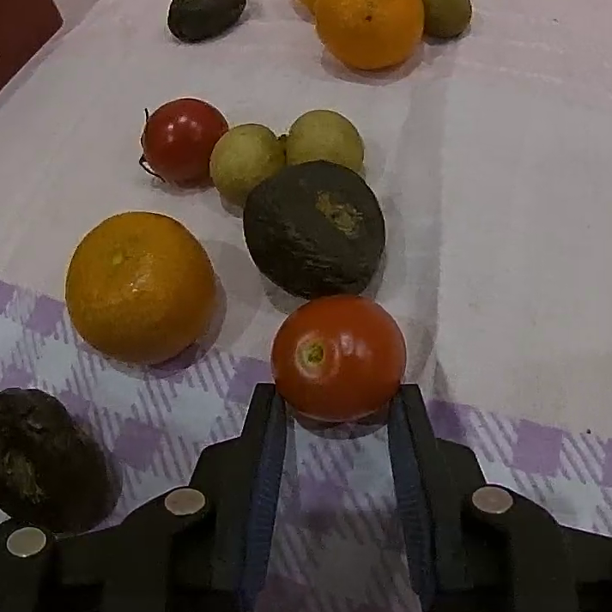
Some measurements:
Which direction, left or right, should a viewer glance to move from the red tomato seen at (340, 350) over to the dark fruit seen at (39, 467) in this picture? Answer in JSON.
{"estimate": "left"}

In a swap of the red tomato seen at (340, 350) and the dark fruit seen at (39, 467), is the dark fruit seen at (39, 467)'s trip across the image toward the left or right? Answer in JSON.
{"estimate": "right"}

